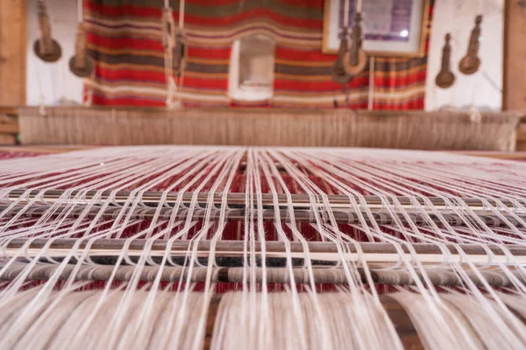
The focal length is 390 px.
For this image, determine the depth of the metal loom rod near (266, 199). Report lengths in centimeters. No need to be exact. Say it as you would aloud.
Fifty-seven centimetres

